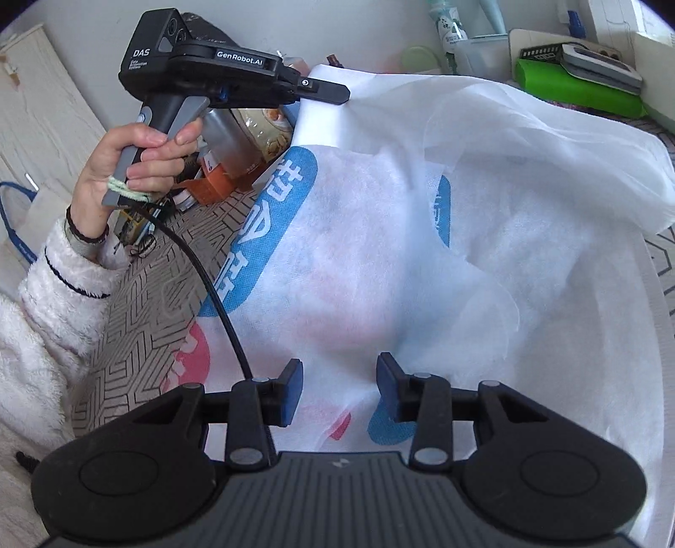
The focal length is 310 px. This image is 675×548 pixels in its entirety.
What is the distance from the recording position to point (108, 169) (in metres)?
0.20

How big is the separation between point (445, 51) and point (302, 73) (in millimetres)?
241

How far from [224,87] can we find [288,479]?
0.864 feet

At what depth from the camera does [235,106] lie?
25.7 cm

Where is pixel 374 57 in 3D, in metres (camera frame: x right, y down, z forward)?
(0.058, -0.383, 0.412)

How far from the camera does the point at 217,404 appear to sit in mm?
83

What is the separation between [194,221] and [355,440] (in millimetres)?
481

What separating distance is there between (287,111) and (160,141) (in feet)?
0.84

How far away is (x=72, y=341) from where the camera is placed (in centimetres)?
25.4

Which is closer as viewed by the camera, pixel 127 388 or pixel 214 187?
pixel 127 388

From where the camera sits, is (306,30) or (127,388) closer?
(127,388)

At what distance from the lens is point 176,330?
29.8 centimetres

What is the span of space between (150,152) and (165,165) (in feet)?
0.06

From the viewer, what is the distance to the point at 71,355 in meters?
0.26

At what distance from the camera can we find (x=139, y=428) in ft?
0.19

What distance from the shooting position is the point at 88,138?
769 mm

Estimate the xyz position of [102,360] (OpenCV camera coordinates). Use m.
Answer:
(-0.340, 0.100, 0.352)

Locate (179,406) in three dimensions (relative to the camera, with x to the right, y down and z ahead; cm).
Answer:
(-4.5, 3.2, 7.6)

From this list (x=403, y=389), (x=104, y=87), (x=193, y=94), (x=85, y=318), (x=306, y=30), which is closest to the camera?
(x=403, y=389)

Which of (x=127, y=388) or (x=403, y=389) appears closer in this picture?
(x=403, y=389)

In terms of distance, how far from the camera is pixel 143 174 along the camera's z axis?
20.4 centimetres

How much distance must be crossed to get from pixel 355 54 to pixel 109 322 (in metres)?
0.61

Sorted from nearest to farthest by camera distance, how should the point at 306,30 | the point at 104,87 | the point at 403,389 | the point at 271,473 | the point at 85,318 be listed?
1. the point at 271,473
2. the point at 403,389
3. the point at 85,318
4. the point at 306,30
5. the point at 104,87
